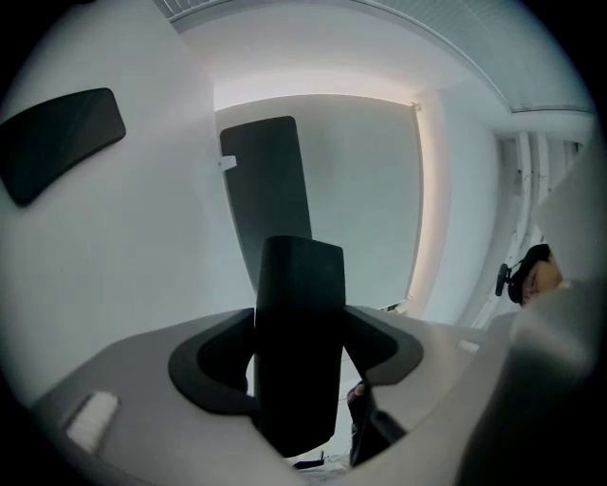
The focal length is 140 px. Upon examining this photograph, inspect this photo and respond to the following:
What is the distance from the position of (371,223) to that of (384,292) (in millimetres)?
485

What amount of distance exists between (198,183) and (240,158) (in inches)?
6.29

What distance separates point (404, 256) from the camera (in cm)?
74.9

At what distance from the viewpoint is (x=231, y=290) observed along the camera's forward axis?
36.1cm

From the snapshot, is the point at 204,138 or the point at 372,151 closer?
the point at 204,138

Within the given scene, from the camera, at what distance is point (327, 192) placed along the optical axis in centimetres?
59.4

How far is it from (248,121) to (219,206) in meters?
0.395

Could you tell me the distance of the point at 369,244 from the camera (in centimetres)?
69.5

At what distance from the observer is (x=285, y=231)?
0.460m

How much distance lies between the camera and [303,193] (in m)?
0.422

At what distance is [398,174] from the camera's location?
23.38 inches

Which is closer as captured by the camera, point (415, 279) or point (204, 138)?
point (204, 138)

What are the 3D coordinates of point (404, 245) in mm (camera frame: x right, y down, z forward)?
(582, 20, 724)

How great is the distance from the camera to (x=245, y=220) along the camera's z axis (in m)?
0.438

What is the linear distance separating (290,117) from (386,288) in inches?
38.76

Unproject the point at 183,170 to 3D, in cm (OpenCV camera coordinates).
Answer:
(-23.7, -14.2, 21.7)

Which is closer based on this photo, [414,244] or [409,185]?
[409,185]
